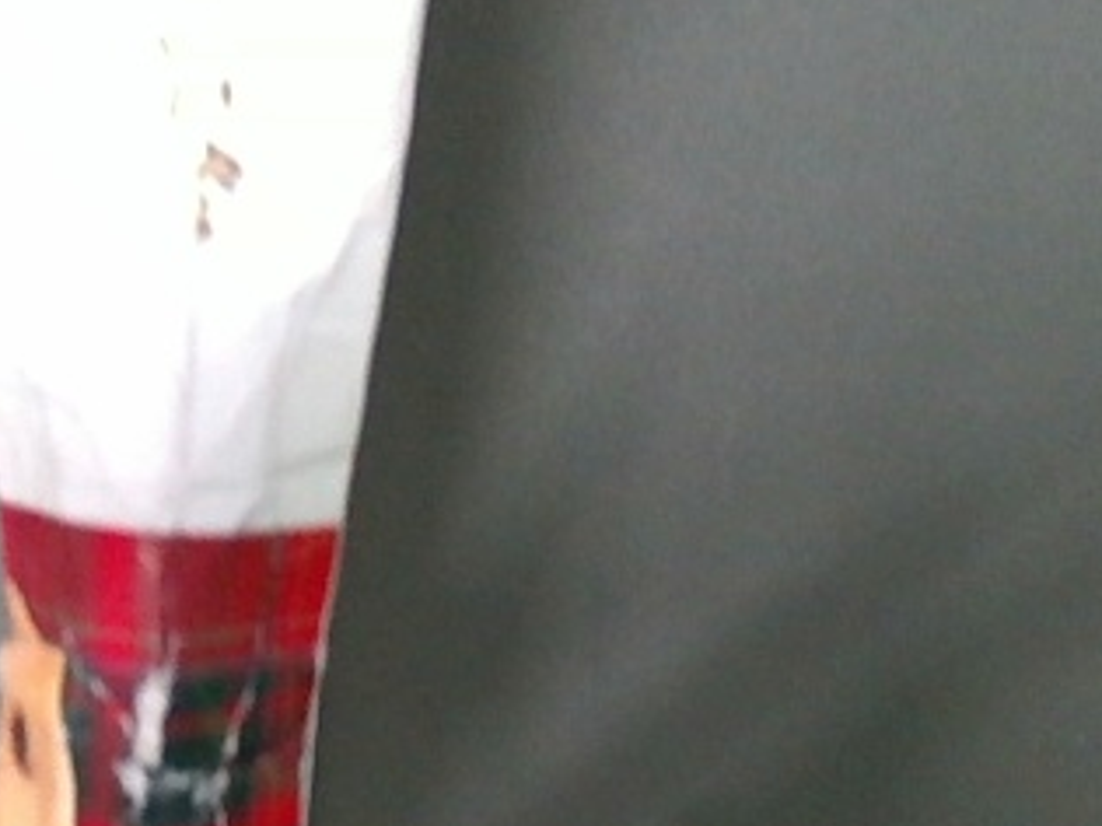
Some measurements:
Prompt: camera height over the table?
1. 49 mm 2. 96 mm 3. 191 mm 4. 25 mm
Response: 3

